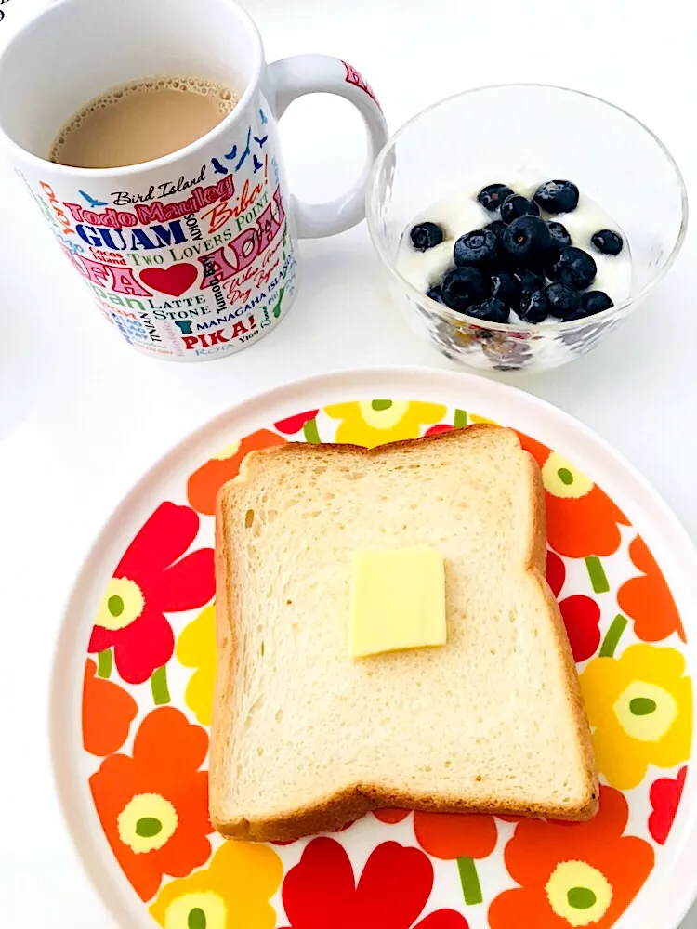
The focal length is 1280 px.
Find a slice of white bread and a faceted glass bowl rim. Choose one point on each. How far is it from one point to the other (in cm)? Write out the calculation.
Slice of white bread: pixel (391, 701), depth ~ 40.9 cm
Faceted glass bowl rim: pixel (521, 325), depth ~ 43.1 cm
Offset in the image plane ~ 13.1 cm
Depth offset = 43.1 - 40.9 = 2.2 cm
Distance = sqrt(offset in the image plane**2 + depth offset**2) = sqrt(13.1**2 + 2.2**2) = 13.3 cm
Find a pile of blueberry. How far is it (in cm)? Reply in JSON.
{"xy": [520, 260], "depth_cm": 44.8}
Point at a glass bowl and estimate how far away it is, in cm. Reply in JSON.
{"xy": [539, 156], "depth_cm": 50.2}
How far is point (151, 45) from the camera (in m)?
0.431
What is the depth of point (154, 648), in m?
0.427
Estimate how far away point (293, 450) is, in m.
0.448
